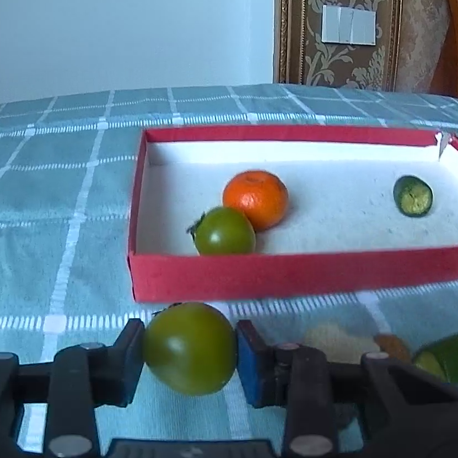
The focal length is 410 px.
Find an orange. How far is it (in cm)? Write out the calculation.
Position in the image: (257, 194)
Edges: (233, 177), (283, 217)
Apparent size = √((283 − 233)² + (217 − 177)²) = 64 px
Physical size ≈ 4.2 cm
Distance = focal length × physical size ÷ apparent size = 410 × 4.2 ÷ 64 = 26.9 cm
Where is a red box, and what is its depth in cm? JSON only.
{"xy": [339, 171], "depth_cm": 35.7}
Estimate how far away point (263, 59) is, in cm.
85.5
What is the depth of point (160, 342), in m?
0.133
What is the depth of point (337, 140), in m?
0.373
